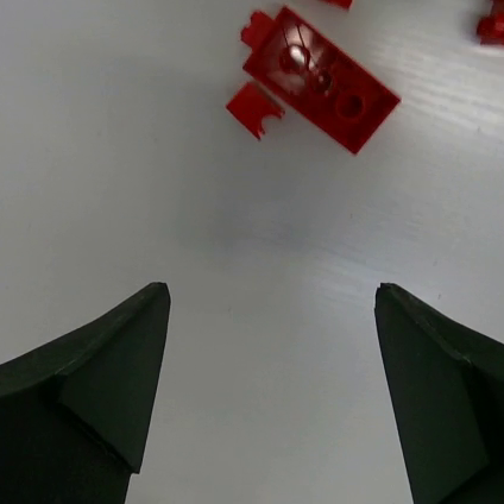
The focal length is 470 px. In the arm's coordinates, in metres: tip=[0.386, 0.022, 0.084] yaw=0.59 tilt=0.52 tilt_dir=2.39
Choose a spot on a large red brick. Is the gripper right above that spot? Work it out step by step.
Large red brick: pixel (321, 80)
Where the gripper would land: (297, 200)
Gap right in the picture ≈ 0.012 m
Gap up in the picture ≈ 0.061 m
Picture right, in the arm's axes = (cos(yaw), sin(yaw)) = (cos(0.59), sin(0.59)) = (0.831, 0.556)
Picture up, in the arm's axes = (-sin(yaw), cos(yaw)) = (-0.556, 0.831)
Move = gap right * picture right + gap up * picture up = 0.012 * (0.831, 0.556) + 0.061 * (-0.556, 0.831) = (-0.024, 0.057) m
Goal = tip + move = (0.386, 0.022) + (-0.024, 0.057) = (0.362, 0.079) m
Distance to move = sqrt((-0.024)^2 + 0.057^2) = 0.062 m
Lined up (within 0.02 m)? 0.062 >= 0.02, so no
